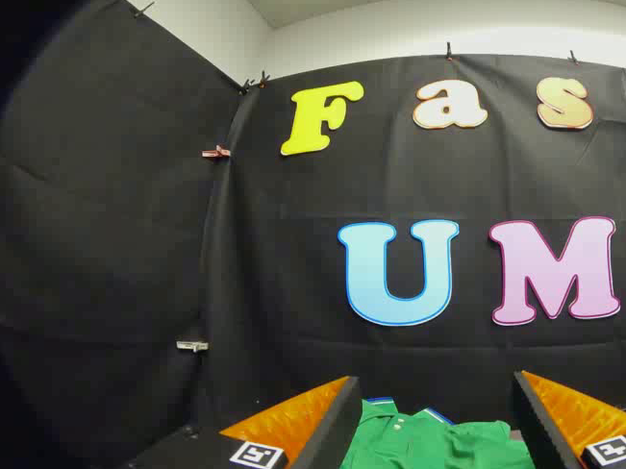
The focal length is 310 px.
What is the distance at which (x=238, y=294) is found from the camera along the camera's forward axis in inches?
43.12

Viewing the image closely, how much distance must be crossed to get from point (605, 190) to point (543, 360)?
61.3 cm

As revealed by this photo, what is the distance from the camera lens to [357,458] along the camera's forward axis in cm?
30.4

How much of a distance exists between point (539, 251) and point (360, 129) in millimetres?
748

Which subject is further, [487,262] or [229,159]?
[229,159]

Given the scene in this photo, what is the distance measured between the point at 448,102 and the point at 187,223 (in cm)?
100.7

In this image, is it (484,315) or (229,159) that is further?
(229,159)

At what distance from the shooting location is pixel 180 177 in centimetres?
104.6

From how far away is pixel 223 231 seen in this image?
114.8cm

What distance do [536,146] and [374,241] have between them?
60.6 cm

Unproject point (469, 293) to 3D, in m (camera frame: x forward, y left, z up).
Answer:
(0.753, -0.412, -0.185)

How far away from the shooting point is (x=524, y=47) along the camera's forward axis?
85.0 cm

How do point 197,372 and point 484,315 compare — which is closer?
point 484,315

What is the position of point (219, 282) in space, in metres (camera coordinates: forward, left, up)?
(1.094, 0.346, -0.183)

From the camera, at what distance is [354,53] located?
1221mm

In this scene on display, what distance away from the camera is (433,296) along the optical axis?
80.1 cm

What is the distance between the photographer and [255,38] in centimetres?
147.4

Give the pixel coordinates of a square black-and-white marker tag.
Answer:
(257, 455)
